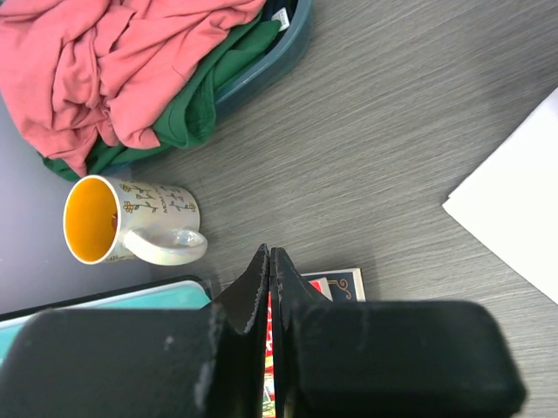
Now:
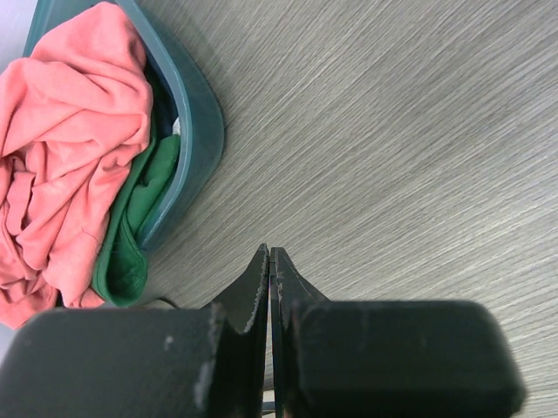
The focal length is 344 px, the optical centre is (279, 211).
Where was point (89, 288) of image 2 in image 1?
[151, 127]
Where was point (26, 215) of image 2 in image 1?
[117, 41]
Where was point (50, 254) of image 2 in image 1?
[125, 84]
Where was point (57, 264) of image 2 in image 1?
[132, 92]
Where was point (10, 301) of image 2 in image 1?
[52, 128]
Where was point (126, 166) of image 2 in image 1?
[226, 31]
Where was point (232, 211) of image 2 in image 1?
[288, 114]
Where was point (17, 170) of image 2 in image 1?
[114, 4]
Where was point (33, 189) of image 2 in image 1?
[131, 21]
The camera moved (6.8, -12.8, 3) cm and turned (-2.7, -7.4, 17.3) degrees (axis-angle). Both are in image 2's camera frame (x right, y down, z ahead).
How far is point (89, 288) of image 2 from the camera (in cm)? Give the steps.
Match in image 1: (151, 127)
Lens distortion: small
With the camera's turn undone = (151, 127) rotated by (2.7, 7.4, -17.3) degrees = (177, 148)
Disparity in y = 148 - 288 = -140 px
Pixels from centre = 148 - 211 = -63 px
Depth = (focal length * move down - pixels from centre * move ahead) / disparity = (344 * (-12.8) - (-63) * 3) / (-140) = (-4403.2 - (-189)) / (-140) = -4214.2 / (-140) = 30.1 cm
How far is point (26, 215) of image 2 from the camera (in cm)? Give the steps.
Match in image 1: (117, 41)
Lens distortion: small
With the camera's turn undone = (117, 41) rotated by (2.7, 7.4, -17.3) degrees = (122, 79)
Disparity in y = 79 - 215 = -136 px
Pixels from centre = 79 - 211 = -132 px
Depth = (focal length * move down - pixels from centre * move ahead) / disparity = (344 * (-12.8) - (-132) * 3) / (-136) = (-4403.2 - (-396)) / (-136) = -4007.2 / (-136) = 29.5 cm
